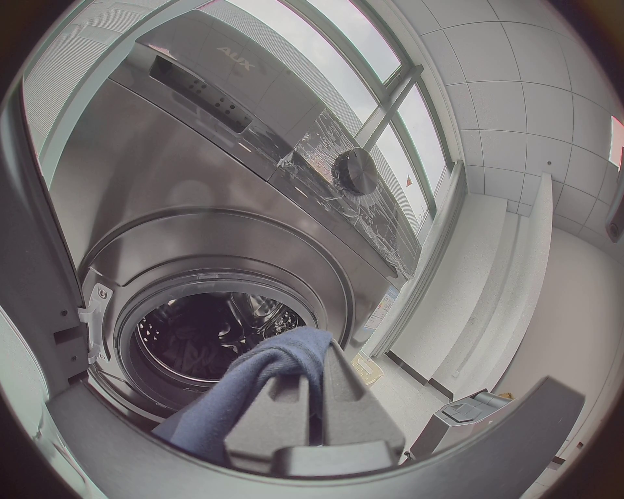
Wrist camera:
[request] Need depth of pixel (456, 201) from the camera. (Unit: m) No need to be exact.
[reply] approx. 1.82 m
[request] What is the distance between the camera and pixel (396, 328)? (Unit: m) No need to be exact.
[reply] approx. 1.84 m
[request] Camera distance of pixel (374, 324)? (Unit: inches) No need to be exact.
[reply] approx. 14 in
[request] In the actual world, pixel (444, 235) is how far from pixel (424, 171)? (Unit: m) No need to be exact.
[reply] approx. 0.86 m
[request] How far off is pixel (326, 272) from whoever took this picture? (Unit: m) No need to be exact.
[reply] approx. 0.24 m
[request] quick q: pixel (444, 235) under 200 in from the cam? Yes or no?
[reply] yes
